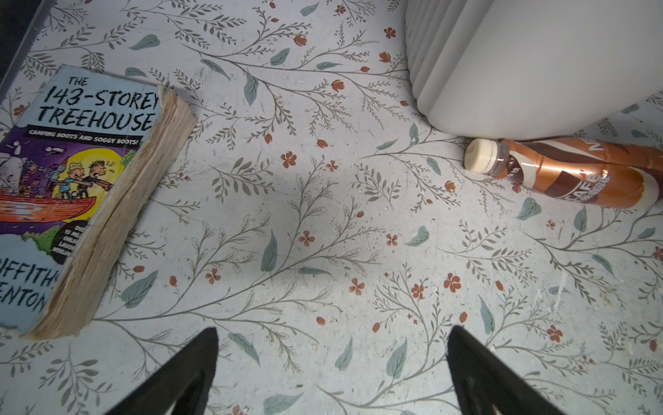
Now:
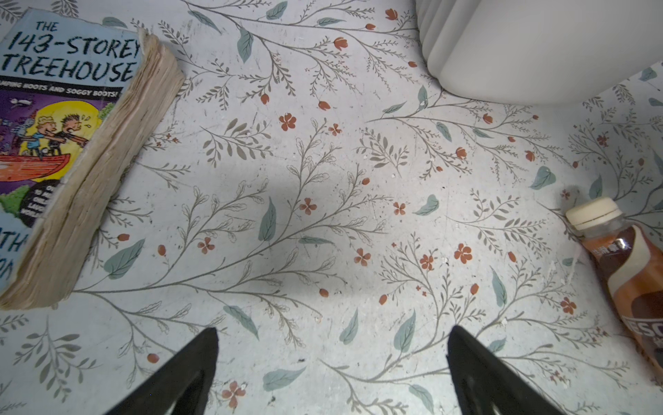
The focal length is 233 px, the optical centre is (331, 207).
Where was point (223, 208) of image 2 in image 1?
[229, 241]
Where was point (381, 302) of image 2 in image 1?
[374, 330]
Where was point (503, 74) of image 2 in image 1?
[485, 118]
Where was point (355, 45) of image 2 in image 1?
[351, 87]
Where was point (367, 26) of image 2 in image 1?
[362, 69]
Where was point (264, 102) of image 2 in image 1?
[268, 141]
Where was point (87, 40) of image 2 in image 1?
[113, 93]
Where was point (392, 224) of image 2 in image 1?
[384, 255]
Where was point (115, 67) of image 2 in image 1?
[136, 118]
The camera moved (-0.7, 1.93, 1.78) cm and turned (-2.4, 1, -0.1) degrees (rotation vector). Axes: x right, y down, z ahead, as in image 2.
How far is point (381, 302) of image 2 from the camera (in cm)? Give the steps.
Match in image 1: (374, 330)
Lens distortion: small, but non-square pixels can throw off triangulation
Depth ≈ 19.3 cm
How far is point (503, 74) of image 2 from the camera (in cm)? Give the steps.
Match in image 1: (485, 118)
Lens distortion: small, but non-square pixels can throw off triangulation
Depth ≈ 20.1 cm
